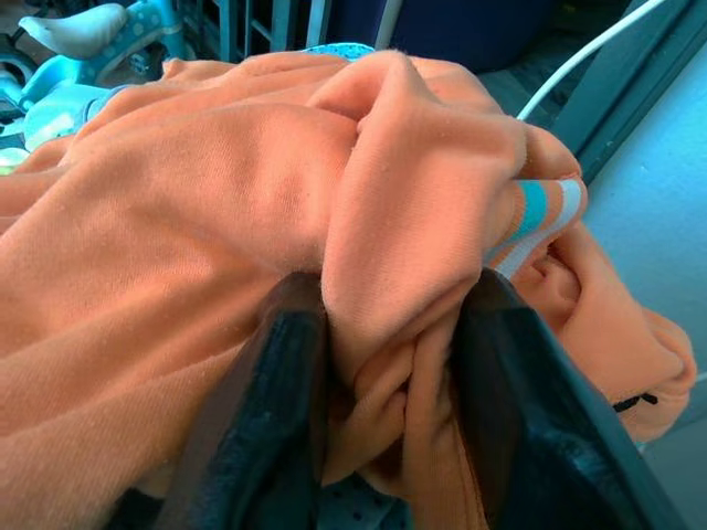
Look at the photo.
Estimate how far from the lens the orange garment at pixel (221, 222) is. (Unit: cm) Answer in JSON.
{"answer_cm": 9}
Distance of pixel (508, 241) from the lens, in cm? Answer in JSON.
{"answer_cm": 9}
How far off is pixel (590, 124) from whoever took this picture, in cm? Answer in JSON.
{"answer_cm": 57}
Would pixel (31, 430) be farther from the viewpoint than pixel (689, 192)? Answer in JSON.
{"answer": false}
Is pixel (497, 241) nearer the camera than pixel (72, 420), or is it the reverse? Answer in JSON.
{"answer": "pixel (72, 420)"}
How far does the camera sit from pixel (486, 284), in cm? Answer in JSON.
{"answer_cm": 8}
